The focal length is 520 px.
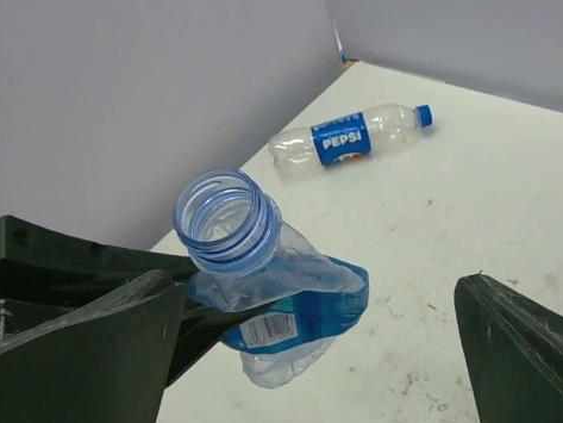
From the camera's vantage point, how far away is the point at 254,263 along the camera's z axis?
0.170m

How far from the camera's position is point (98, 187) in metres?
0.717

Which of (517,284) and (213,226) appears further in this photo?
(517,284)

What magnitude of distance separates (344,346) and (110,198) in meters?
0.390

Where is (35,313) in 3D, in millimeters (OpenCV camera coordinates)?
(-91, 38, 199)

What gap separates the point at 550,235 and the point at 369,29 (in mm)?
471

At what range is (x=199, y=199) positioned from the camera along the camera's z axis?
6.54 inches

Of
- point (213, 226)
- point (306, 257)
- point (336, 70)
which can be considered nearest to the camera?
point (213, 226)

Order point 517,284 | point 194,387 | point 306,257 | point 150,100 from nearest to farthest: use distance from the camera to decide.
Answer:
point 306,257 < point 517,284 < point 194,387 < point 150,100

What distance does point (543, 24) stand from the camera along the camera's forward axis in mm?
630

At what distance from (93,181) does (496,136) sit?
0.550 meters

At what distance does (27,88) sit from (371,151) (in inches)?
17.29

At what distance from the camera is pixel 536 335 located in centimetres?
9.1

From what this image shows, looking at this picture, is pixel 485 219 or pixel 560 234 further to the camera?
pixel 485 219

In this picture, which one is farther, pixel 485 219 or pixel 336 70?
pixel 336 70

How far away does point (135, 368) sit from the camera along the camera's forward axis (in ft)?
0.388

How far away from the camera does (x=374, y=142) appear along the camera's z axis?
0.725 meters

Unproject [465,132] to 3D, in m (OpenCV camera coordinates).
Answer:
(0.262, -0.112, 0.714)

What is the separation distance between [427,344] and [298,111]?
0.527 m

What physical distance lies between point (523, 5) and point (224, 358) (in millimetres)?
570

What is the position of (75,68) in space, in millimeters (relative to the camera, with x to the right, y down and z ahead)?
(-245, -171, 642)

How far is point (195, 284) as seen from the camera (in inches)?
9.18

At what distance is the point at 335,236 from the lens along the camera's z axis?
0.665 m
